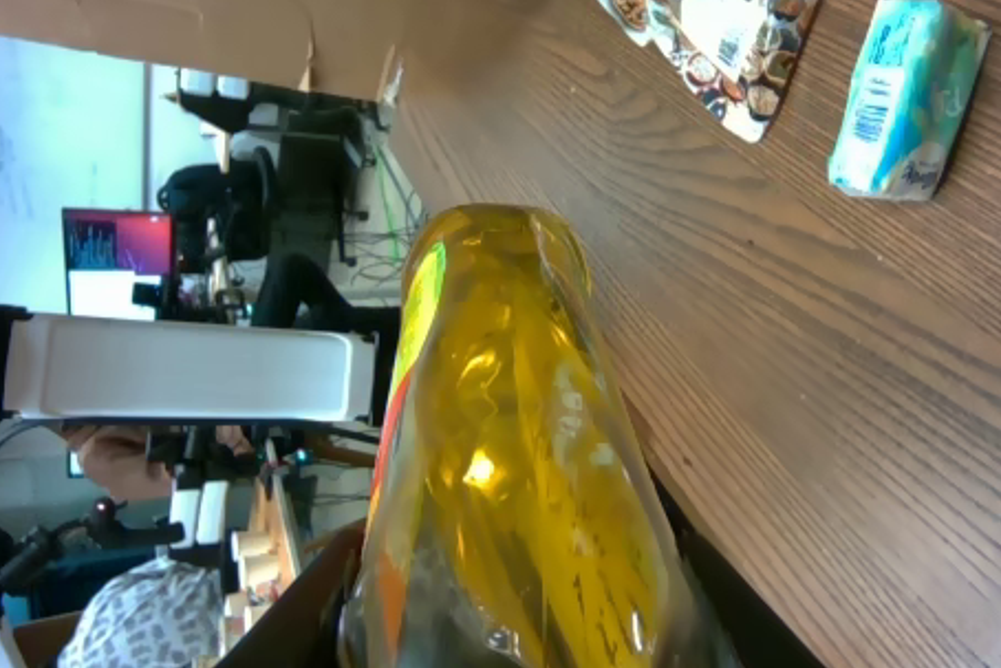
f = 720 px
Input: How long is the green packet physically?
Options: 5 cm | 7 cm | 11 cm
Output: 7 cm
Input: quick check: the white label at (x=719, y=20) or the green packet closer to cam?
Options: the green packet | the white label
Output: the green packet
